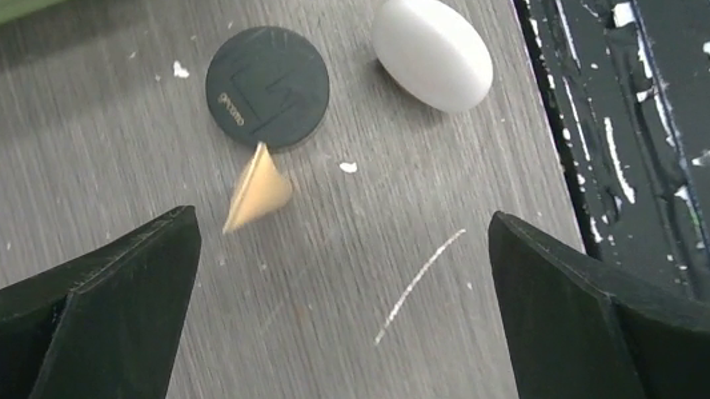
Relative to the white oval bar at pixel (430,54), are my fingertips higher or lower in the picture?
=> lower
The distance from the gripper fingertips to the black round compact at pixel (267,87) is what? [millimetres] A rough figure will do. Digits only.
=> 130
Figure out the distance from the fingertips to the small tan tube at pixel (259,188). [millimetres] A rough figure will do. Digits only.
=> 37
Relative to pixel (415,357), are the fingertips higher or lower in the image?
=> higher
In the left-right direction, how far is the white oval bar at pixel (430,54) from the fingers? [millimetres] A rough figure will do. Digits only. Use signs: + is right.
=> 35
